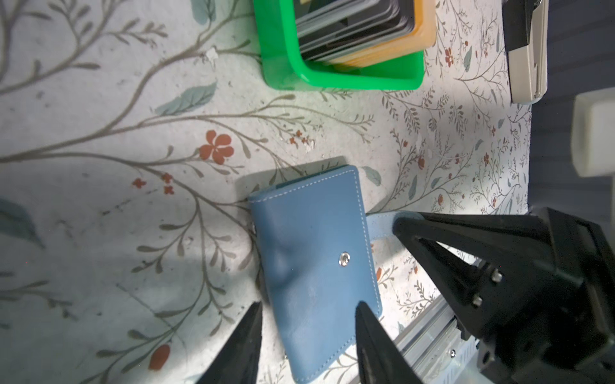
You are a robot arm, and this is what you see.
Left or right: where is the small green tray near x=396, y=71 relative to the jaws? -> right
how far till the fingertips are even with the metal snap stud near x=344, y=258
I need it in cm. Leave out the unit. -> 4.2
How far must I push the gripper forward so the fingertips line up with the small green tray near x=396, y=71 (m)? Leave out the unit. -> 0.089
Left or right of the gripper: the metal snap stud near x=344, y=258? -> right
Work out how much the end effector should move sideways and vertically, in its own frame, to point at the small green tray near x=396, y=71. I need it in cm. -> right 5.7, up 9.1
